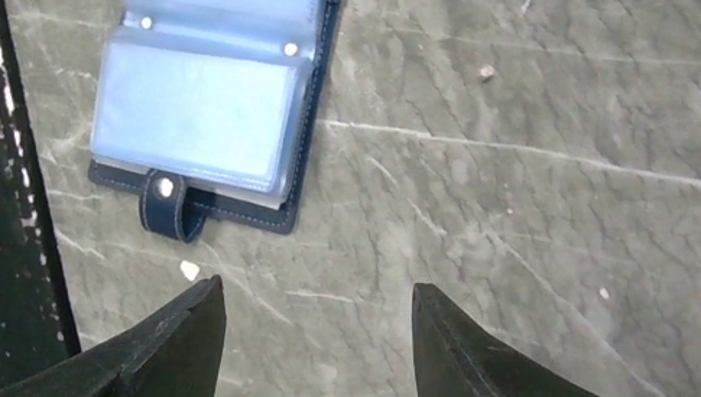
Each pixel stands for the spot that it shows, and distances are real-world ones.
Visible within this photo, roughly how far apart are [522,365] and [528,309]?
0.168 meters

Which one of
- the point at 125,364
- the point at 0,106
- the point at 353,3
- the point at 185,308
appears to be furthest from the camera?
the point at 0,106

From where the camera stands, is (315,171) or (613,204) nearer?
(613,204)

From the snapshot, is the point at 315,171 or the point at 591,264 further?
the point at 315,171

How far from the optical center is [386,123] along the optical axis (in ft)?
0.869

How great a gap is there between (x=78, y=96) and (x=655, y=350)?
0.922ft

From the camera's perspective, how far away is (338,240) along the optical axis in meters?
0.274

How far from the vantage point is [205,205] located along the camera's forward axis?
0.284 metres

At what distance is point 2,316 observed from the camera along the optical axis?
0.327m

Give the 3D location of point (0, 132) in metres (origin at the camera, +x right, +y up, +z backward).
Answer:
(-0.181, 0.034, -0.320)

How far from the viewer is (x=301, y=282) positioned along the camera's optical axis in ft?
0.918

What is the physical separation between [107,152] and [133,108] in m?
0.023

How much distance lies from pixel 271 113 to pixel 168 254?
0.091 meters

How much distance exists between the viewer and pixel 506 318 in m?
0.256

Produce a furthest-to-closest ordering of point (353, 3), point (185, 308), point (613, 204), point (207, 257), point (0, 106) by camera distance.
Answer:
point (0, 106) → point (207, 257) → point (353, 3) → point (613, 204) → point (185, 308)

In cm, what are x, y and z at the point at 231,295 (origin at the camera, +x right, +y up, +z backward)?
(-5.5, -4.5, -28.9)

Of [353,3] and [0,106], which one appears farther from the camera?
[0,106]

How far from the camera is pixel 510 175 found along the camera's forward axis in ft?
0.828

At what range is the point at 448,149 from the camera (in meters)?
0.258

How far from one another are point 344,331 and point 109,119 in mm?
141

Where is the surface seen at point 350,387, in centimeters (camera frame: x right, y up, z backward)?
(0.0, -8.4, -27.7)

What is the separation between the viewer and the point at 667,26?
0.234 metres

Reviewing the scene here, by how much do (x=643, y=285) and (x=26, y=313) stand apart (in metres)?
0.295
